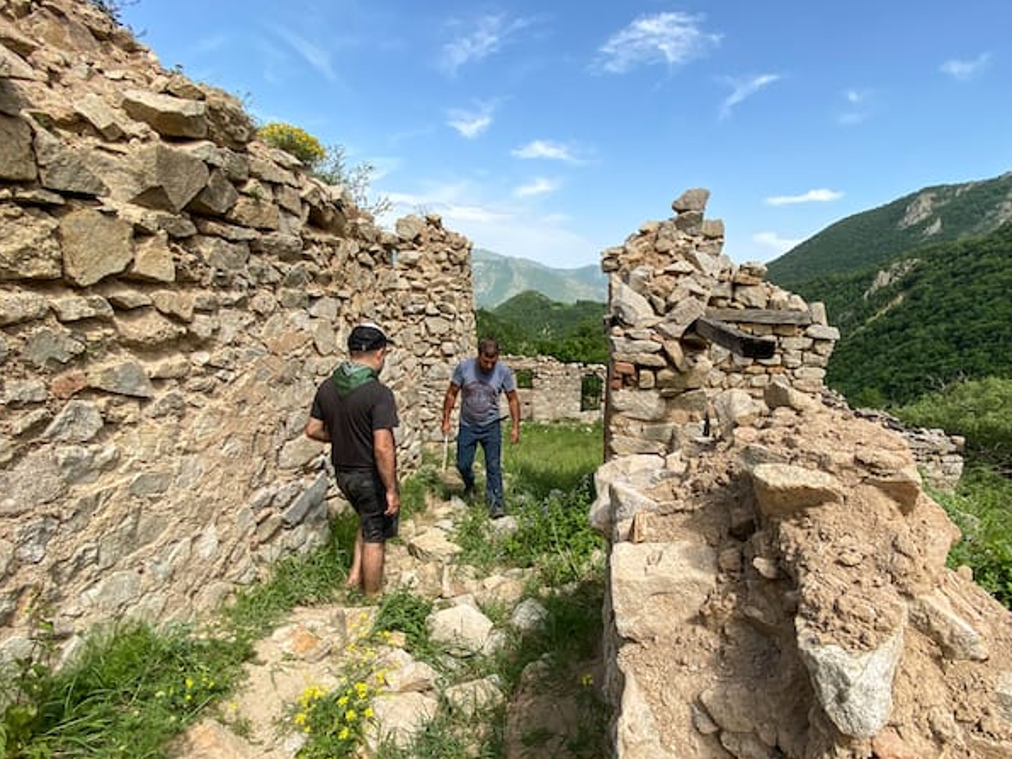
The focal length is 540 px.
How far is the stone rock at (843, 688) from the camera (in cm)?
133.1
